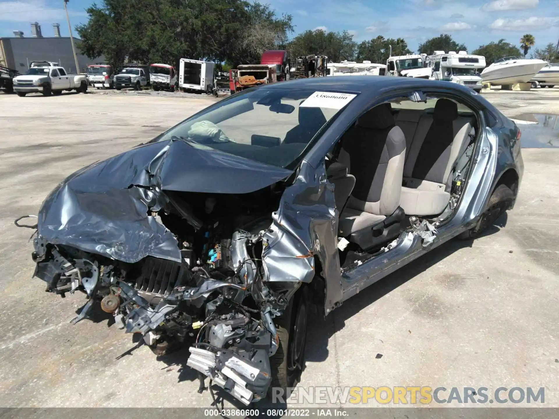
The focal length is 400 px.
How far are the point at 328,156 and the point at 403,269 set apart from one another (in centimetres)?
152

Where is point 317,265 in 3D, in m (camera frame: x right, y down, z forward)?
(0.21, 0.31, 2.22)

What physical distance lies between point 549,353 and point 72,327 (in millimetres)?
3295

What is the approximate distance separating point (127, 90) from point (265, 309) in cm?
3306

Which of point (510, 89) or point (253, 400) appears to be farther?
point (510, 89)

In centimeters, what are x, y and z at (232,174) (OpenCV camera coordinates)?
(-26, -19, 224)

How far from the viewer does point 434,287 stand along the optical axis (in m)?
3.43

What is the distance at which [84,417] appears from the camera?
7.11ft

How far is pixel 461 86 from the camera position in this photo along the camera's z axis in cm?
378

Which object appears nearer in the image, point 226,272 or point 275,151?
point 226,272

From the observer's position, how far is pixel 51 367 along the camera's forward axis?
252 centimetres

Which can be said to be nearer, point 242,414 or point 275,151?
point 242,414

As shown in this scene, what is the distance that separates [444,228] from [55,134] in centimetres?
1067

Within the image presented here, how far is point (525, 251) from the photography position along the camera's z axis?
407 centimetres

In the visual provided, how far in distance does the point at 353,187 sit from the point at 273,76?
22795 mm

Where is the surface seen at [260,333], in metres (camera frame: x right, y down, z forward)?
(-0.09, 0.60, 1.93)

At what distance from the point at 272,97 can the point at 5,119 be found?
555 inches

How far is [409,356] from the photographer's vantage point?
2.64m

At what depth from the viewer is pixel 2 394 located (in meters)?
2.31

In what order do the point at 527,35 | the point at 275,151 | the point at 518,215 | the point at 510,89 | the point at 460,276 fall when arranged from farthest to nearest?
the point at 527,35 → the point at 510,89 → the point at 518,215 → the point at 460,276 → the point at 275,151

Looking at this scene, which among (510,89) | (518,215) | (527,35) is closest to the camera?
(518,215)

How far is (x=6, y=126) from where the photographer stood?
1205cm

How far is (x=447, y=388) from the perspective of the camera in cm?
239
